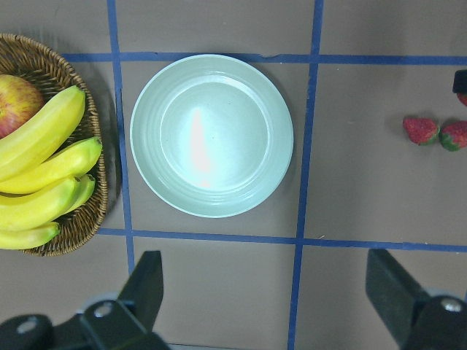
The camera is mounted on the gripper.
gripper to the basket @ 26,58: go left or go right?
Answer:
The basket @ 26,58? left.
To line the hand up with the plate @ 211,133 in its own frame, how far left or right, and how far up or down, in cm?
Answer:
The sideways and vertical offset from the gripper's axis to the plate @ 211,133 is 5.2 centimetres to the left and 3.3 centimetres up.
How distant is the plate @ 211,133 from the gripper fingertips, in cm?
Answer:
Estimated at 28.5 centimetres.
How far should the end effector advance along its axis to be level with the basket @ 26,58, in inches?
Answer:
About 10.7 inches.
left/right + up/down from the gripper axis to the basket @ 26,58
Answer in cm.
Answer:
It's 27.2 centimetres to the left and 12.2 centimetres up in the gripper's frame.
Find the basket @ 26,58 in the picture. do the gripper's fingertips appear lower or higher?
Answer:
In the picture, the gripper's fingertips appear lower than the basket @ 26,58.
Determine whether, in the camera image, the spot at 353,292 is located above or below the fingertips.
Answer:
In the camera image, the spot at 353,292 is below the fingertips.
